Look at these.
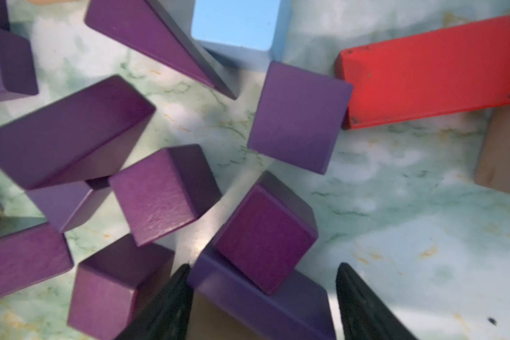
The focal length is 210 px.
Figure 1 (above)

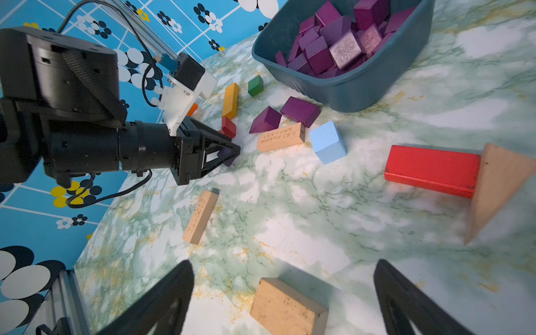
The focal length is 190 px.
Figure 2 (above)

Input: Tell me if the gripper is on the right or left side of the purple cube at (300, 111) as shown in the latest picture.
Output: Left
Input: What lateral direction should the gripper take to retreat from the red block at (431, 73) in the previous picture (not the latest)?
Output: Left
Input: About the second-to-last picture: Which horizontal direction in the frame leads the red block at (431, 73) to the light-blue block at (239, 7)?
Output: Left
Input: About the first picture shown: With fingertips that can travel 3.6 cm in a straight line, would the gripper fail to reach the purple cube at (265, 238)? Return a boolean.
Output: False
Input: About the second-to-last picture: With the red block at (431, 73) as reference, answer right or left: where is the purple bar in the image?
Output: Left
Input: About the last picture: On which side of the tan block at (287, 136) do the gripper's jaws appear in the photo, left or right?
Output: Left
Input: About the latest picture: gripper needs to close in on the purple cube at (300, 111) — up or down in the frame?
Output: Up
